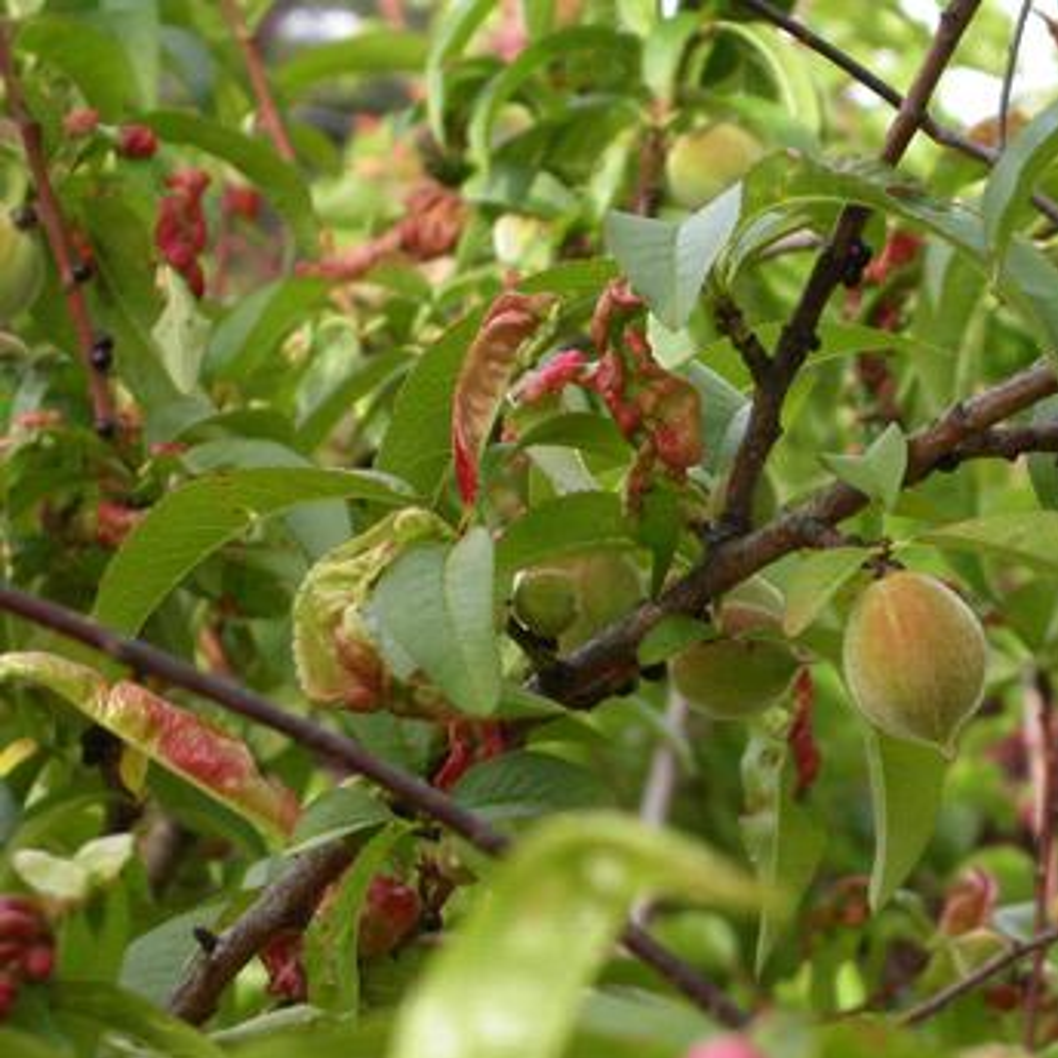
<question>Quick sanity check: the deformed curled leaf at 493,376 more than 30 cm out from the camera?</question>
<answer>Yes.</answer>
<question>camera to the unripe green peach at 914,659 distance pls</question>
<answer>62.2 cm.</answer>
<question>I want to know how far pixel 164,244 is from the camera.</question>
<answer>84.5 cm.</answer>
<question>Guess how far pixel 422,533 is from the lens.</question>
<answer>61.9 cm.</answer>
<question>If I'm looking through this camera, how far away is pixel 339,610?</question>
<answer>61.2 cm.</answer>
